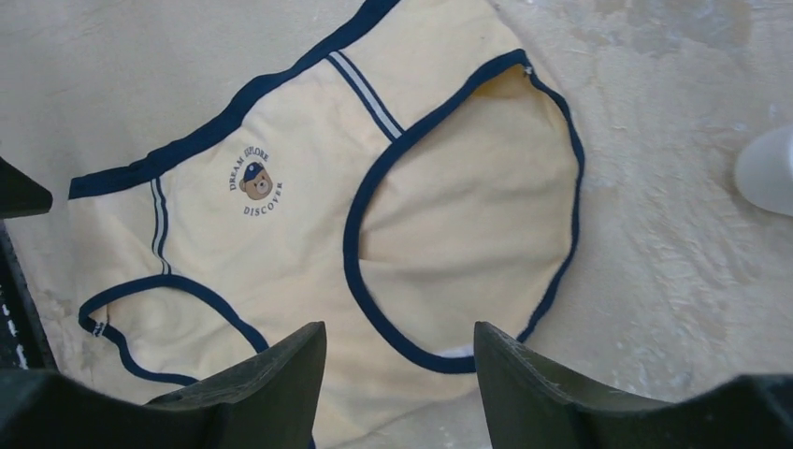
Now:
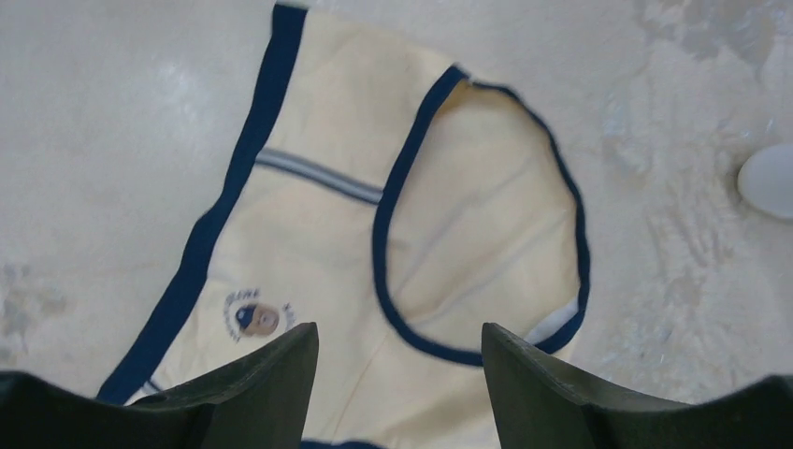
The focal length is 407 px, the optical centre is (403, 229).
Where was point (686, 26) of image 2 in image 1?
[634, 28]
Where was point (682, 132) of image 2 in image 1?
[653, 136]
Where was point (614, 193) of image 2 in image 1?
[583, 211]
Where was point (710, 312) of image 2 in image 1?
[745, 349]
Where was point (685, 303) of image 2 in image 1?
[705, 337]
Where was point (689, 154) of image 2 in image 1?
[668, 159]
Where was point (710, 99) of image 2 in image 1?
[681, 96]
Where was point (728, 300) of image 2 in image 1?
[770, 333]
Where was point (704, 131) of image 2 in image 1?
[682, 131]
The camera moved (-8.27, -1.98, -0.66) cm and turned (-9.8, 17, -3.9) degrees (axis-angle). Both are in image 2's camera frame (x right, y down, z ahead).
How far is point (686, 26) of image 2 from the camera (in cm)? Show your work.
In image 1: (634, 28)
Lens distortion: small
With the camera's turn undone = (634, 28) rotated by (9.8, -17, 3.9) degrees = (522, -23)
Parallax in x = 522 - 686 = -164 px
Pixels from centre = 522 - 403 = 119 px
Depth = (focal length × move right - pixels from centre × move ahead) / parallax = (407 × (-8.27) - 119 × (-0.66)) / (-164) = (-3365.89 - (-78.54)) / (-164) = -3287.35 / (-164) = 20.0 cm
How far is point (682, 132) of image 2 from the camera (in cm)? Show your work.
In image 1: (653, 136)
Lens distortion: small
With the camera's turn undone = (653, 136) rotated by (9.8, -17, 3.9) degrees = (523, 88)
Parallax in x = 523 - 682 = -159 px
Pixels from centre = 523 - 403 = 120 px
Depth = (focal length × move right - pixels from centre × move ahead) / parallax = (407 × (-8.27) - 120 × (-0.66)) / (-159) = (-3365.89 - (-79.2)) / (-159) = -3286.69 / (-159) = 20.7 cm
